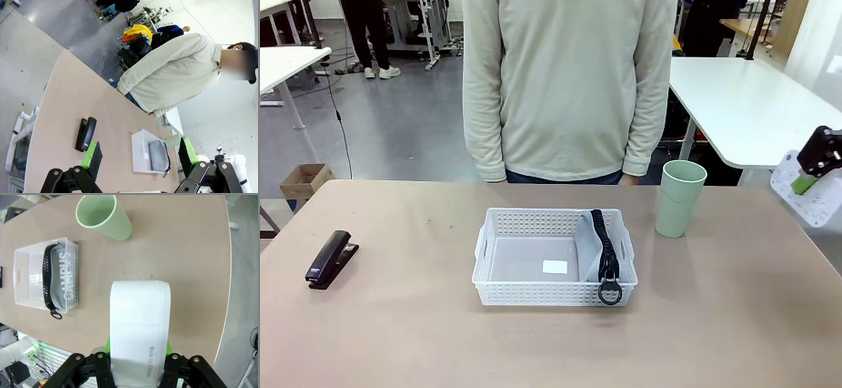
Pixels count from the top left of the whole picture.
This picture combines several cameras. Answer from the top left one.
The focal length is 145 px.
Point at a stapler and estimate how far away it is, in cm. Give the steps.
Pixel: (86, 133)
Opposite edges: (81, 152), (89, 116)
Span in the image = sqrt((89 - 81)^2 + (152 - 116)^2) = 37 px
Physical span ≈ 12.2 cm
Distance = focal length * physical span / span in the image = 145 * 12.2 / 37 = 47.8 cm
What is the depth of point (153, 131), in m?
1.023
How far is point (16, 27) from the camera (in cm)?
109.1
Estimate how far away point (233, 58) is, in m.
0.715
